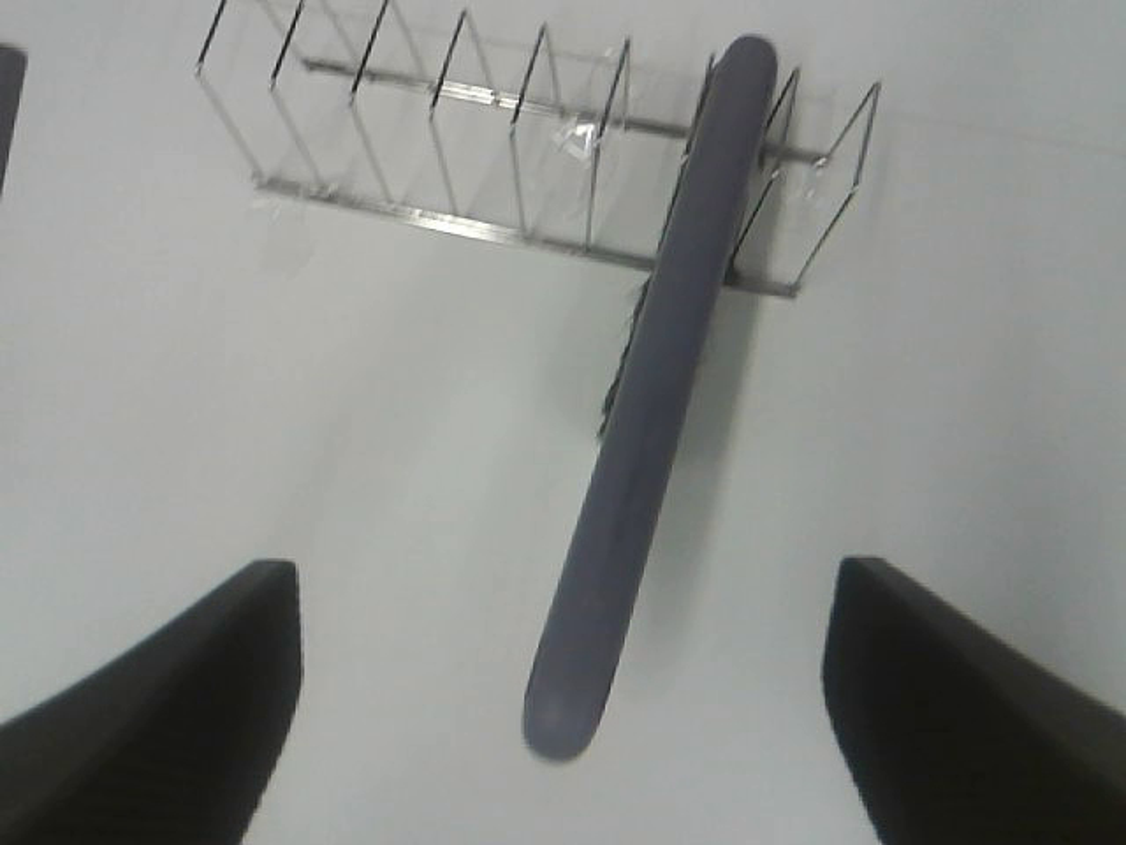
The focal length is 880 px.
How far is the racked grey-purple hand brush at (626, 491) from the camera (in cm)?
36.5
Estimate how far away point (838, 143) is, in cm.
49.1
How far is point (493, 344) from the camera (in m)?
0.469
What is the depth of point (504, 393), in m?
0.463
